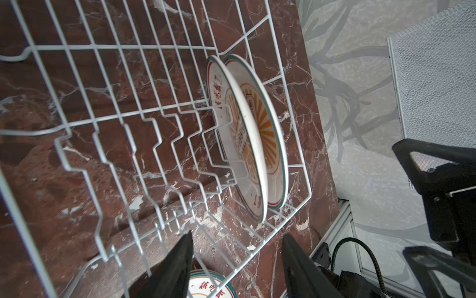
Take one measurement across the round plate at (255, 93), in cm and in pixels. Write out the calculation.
True span: about 14.7 cm
Opposite edges: (240, 57), (285, 201)
Span in pixels = sqrt((285 - 240)^2 + (201 - 57)^2) = 151 px
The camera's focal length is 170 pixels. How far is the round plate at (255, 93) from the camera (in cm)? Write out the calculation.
Distance from the camera = focal length * true span / span in pixels = 170 * 14.7 / 151 = 16.5 cm
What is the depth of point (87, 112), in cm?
21.0
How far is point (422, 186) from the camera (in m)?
0.182
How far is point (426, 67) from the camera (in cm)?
40.7
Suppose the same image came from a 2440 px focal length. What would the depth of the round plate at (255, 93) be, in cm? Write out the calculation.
Distance from the camera = focal length * true span / span in pixels = 2440 * 14.7 / 151 = 237.5 cm
